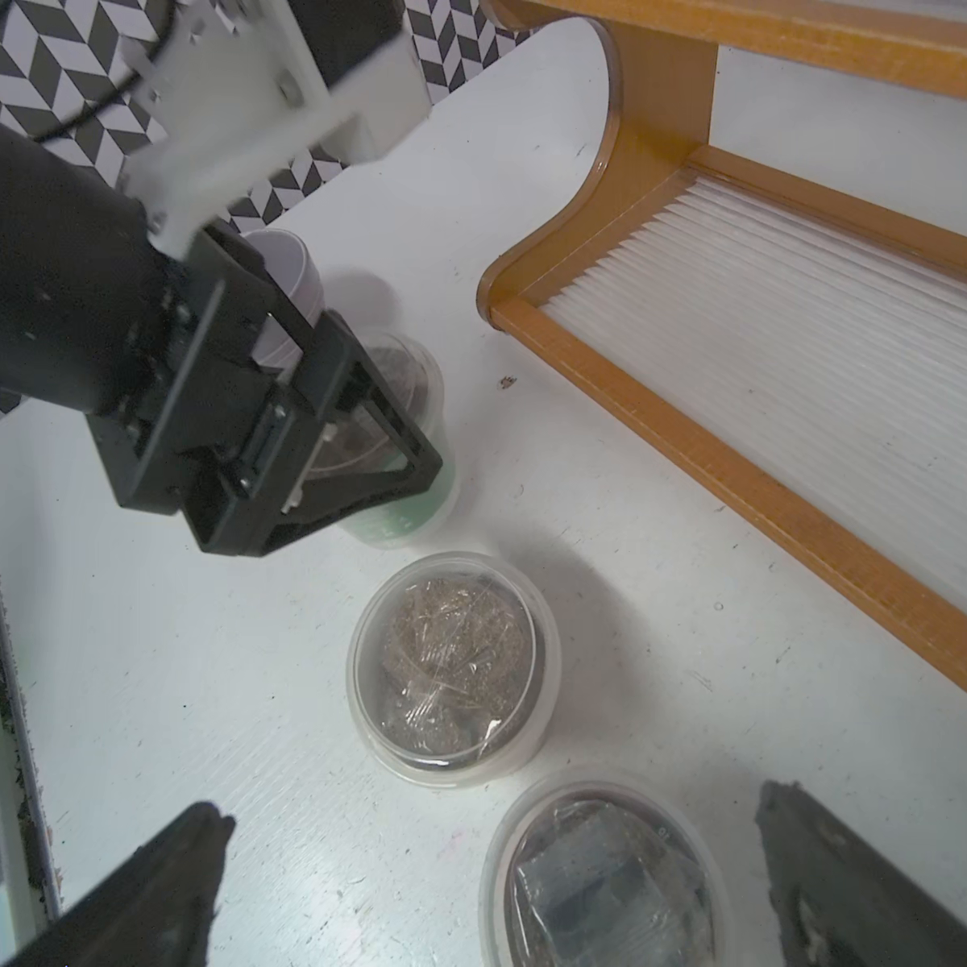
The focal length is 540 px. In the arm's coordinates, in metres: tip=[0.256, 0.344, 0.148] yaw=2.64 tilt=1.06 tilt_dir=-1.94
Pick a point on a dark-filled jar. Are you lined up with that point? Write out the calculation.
Dark-filled jar: at (603, 878)
Spot straight below the gripper: (526, 846)
Gap right in the picture ≈ 0.021 m
Gap up in the picture ≈ -0.008 m
Picture right, in the arm's axes = (cos(yaw), sin(yaw)) = (cos(2.64), sin(2.64)) = (-0.877, 0.481)
Picture up, in the arm's axes = (-sin(yaw), cos(yaw)) = (-0.481, -0.877)
Move = gap right · picture right + gap up · picture up = 0.021 · (-0.877, 0.481) + (-0.008) · (-0.481, -0.877) = (-0.015, 0.017) m
Target = tip + move = (0.256, 0.344) + (-0.015, 0.017) = (0.241, 0.361) m
Length of the move = √((-0.015)² + 0.017²) = 0.023 m
Lined up (within 0.02 m)? 0.023 ≥ 0.02, so no
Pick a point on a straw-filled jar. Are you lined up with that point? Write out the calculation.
Straw-filled jar: at (452, 668)
Spot straight below the gripper: (526, 846)
Gap right in the picture ≈ -0.023 m
Gap up in the picture ≈ 0.050 m
Picture right, in the arm's axes = (cos(yaw), sin(yaw)) = (cos(2.64), sin(2.64)) = (-0.877, 0.481)
Picture up, in the arm's axes = (-sin(yaw), cos(yaw)) = (-0.481, -0.877)
Move = gap right · picture right + gap up · picture up = -0.023 · (-0.877, 0.481) + 0.050 · (-0.481, -0.877) = (-0.004, -0.055) m
Target = tip + move = (0.256, 0.344) + (-0.004, -0.055) = (0.252, 0.289) m
Length of the move = √((-0.004)² + (-0.055)²) = 0.055 m
Lined up (within 0.02 m)? 0.055 ≥ 0.02, so no
